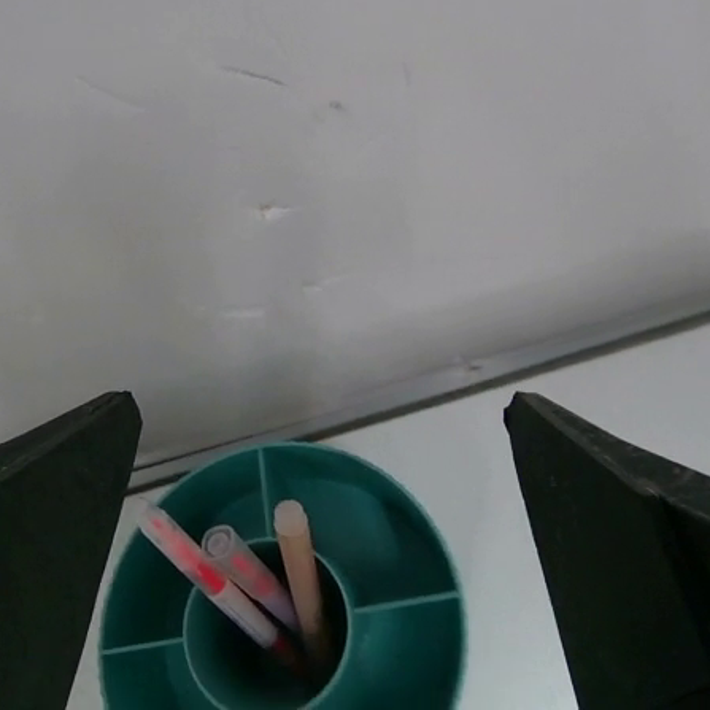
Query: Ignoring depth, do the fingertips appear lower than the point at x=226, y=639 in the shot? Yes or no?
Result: no
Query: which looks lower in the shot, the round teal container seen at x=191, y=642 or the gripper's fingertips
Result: the round teal container seen at x=191, y=642
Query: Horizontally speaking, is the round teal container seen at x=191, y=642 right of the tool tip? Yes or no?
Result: no
